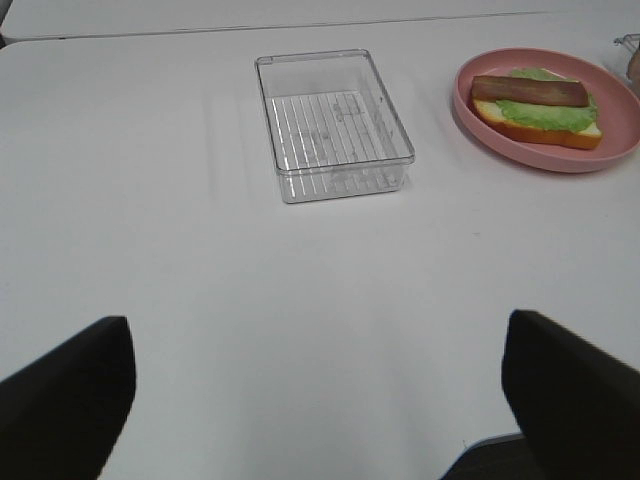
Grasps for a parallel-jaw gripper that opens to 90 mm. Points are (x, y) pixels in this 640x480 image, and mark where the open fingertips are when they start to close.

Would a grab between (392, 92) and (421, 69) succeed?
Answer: No

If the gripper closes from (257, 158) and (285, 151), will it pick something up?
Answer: Yes

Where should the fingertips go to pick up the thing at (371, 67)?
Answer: [[366, 127], [404, 124]]

